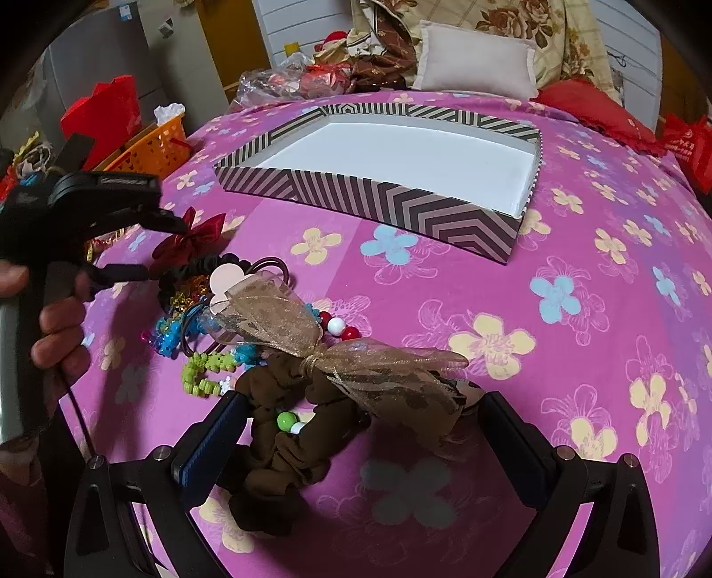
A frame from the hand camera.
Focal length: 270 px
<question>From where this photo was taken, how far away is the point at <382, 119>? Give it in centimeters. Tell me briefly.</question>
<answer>Depth: 32.6 centimeters.</answer>
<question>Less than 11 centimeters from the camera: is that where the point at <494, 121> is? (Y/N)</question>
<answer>N</answer>
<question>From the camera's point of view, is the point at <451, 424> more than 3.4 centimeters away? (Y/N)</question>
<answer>Y</answer>
